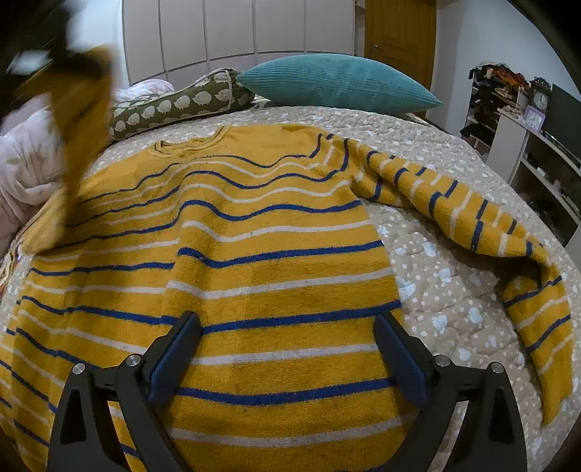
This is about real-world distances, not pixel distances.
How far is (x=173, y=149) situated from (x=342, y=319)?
355mm

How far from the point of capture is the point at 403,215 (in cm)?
19.1

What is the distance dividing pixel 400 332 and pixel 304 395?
5.5cm

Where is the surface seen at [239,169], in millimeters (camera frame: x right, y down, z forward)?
(-48, -78, 219)

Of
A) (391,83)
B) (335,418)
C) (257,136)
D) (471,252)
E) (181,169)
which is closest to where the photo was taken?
(335,418)

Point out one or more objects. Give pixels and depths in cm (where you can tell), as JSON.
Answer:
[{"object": "mustard-yellow sweater", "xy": [254, 261], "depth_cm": 14.6}, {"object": "teal pillow", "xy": [338, 87], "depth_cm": 37.5}, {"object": "pink quilt", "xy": [25, 170]}, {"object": "dotted beige bedspread", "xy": [435, 276], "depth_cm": 14.5}, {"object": "green sheep-print bolster", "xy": [181, 104], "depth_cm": 41.1}, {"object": "dark screen", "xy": [559, 116]}]

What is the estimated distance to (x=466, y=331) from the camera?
0.365ft

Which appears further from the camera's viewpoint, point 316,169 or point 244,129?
point 244,129

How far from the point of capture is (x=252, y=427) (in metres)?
0.079

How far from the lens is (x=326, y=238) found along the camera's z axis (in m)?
0.160

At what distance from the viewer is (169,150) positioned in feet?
1.033

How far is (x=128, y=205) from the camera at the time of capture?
202mm

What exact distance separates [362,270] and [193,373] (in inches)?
4.67

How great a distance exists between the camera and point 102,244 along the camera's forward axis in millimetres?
165

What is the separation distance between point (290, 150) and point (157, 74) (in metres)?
2.246

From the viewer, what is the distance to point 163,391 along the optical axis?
6.7 centimetres

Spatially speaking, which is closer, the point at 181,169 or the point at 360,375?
the point at 360,375

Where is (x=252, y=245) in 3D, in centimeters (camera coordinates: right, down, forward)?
(-2.3, 0.1, 15.4)
